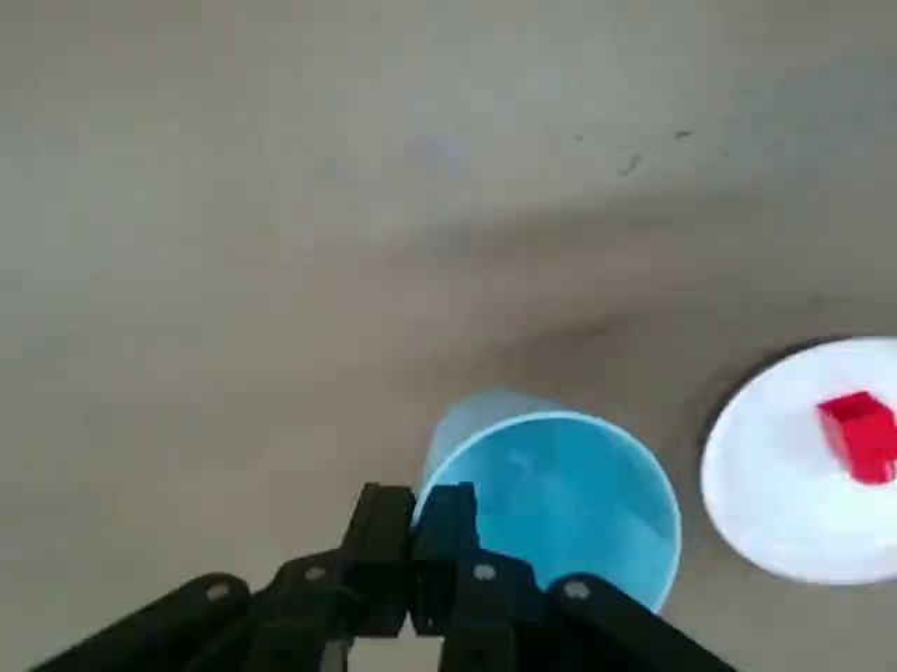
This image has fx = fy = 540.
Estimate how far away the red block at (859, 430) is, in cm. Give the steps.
True size ≈ 5.7 cm
Opposite edges: (850, 395), (875, 483)
Size in the image = √((875 − 850)² + (483 − 395)²) = 91 px
Distance from the camera = focal length × true size / size in the image = 540 × 5.7 / 91 = 33.8 cm
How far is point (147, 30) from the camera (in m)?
0.356
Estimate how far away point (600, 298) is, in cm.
36.5
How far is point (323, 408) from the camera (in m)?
0.424
